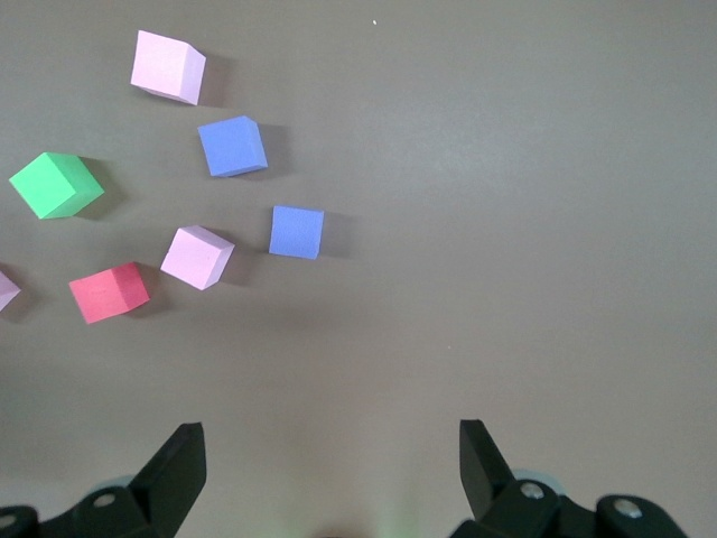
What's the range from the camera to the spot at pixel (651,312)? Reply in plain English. Approximately 62.3 cm.
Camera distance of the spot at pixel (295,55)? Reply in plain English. Looks like 56.4 cm.
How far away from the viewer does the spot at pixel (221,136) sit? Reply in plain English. About 52.6 cm.
